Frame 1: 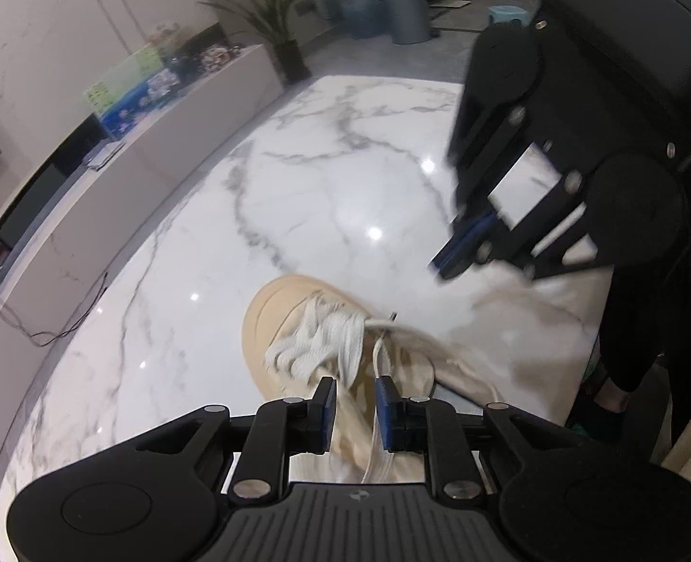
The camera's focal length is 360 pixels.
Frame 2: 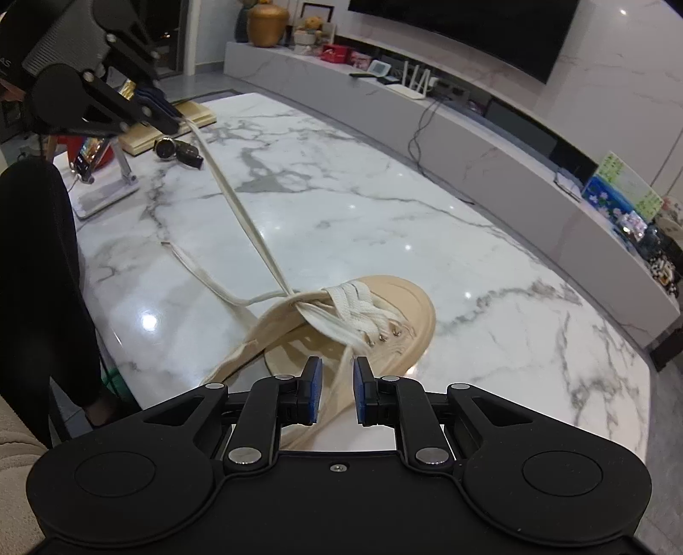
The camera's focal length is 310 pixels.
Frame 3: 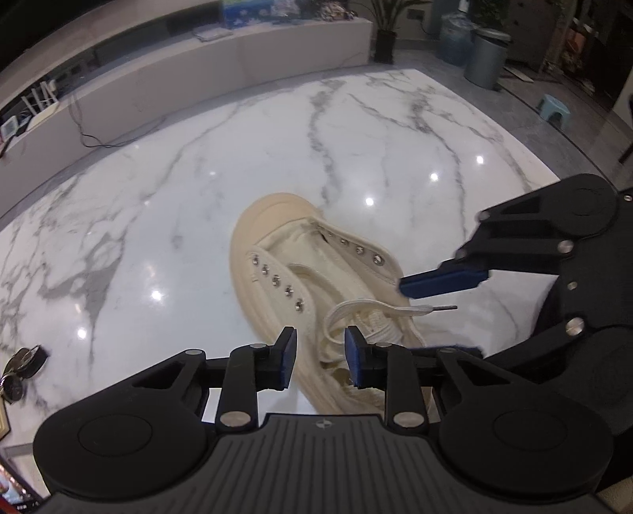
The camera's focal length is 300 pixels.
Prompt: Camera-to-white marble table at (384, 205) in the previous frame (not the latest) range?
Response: That's 48.7 cm.

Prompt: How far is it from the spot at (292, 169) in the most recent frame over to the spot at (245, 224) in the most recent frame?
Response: Just about 15.4 cm.

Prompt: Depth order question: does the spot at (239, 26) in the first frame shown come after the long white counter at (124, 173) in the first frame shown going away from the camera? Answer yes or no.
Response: yes

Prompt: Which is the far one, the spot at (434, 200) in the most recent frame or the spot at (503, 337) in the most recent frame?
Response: The spot at (434, 200) in the most recent frame, it's more distant.

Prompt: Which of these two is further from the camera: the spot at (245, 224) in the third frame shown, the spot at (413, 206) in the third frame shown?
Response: The spot at (413, 206) in the third frame shown, it's more distant.

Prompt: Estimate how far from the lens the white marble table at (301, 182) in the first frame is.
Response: Around 46.0 cm.

